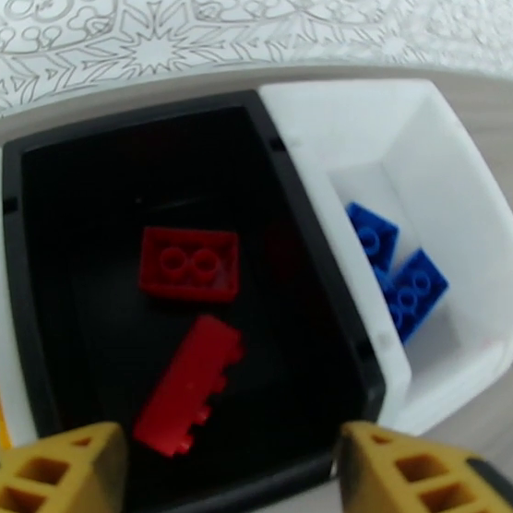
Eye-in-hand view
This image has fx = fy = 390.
Query: To move the blue brick located at <378, 232> toward the middle of the image, do I slide it left or right?
Result: left
Query: Which half, top or bottom, does the blue brick located at <378, 232> occupy after the frame is given a three-quarter turn anticlockwise?
Result: bottom
